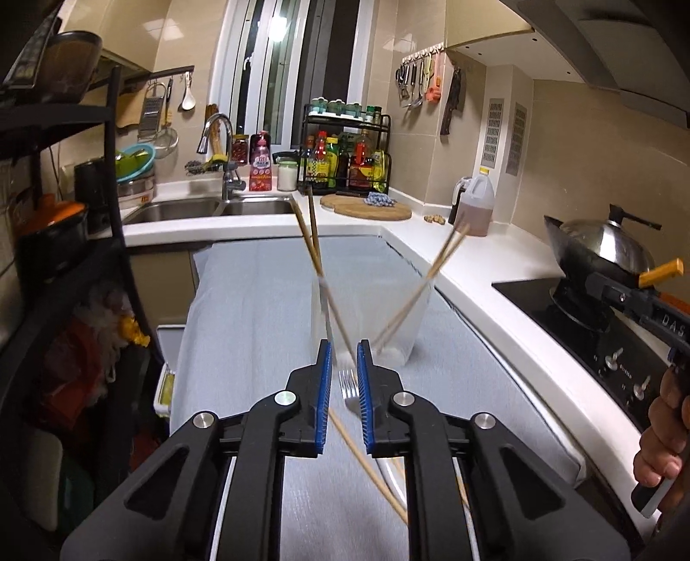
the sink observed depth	995 mm
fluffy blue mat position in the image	no fluffy blue mat in this image
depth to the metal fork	323 mm
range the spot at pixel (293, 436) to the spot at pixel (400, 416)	32 mm
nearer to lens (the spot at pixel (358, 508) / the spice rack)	the spot at pixel (358, 508)
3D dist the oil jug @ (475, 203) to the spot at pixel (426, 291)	650 mm
